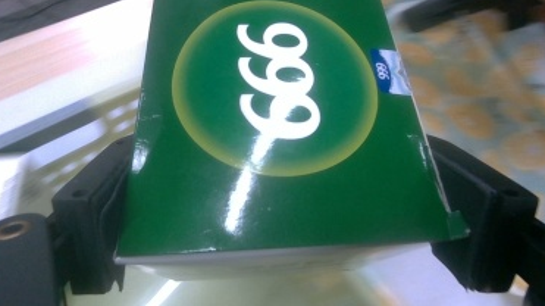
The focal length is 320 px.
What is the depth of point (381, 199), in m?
0.065
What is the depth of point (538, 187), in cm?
30.1
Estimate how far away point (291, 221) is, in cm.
6.2
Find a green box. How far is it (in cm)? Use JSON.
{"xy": [282, 180], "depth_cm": 6.6}
